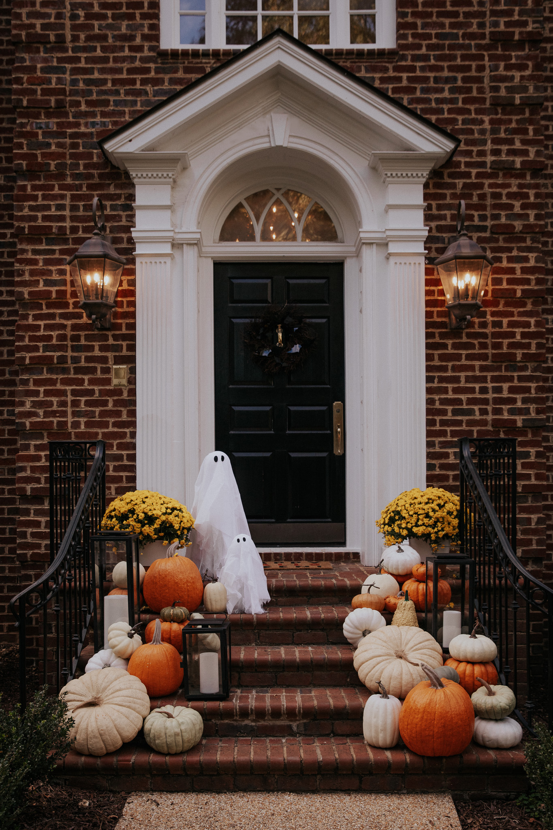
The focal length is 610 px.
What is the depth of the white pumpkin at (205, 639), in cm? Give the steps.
Opposite edges: (191, 614), (218, 651)
Actual size ≈ 25.1 cm
Size in pixels = √((218 - 191)² + (651 - 614)²) = 46 px
Distance = focal length × actual size / size in pixels = 610 × 25.1 / 46 = 332.8 cm
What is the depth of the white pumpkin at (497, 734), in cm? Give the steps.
Opposite edges: (473, 732), (522, 732)
Actual size ≈ 25.2 cm
Size in pixels = 522 - 473 = 49 px
Distance = focal length × actual size / size in pixels = 610 × 25.2 / 49 = 313.7 cm
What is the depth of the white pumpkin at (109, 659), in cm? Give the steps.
Opposite edges: (85, 665), (128, 662)
Actual size ≈ 24.8 cm
Size in pixels = √((128 - 85)² + (665 - 662)²) = 43 px
Distance = focal length × actual size / size in pixels = 610 × 24.8 / 43 = 351.8 cm
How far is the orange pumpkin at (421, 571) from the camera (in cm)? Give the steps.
Opposite edges: (412, 572), (441, 572)
Actual size ≈ 19.0 cm
Size in pixels = 441 - 412 = 29 px
Distance = focal length × actual size / size in pixels = 610 × 19.0 / 29 = 399.7 cm
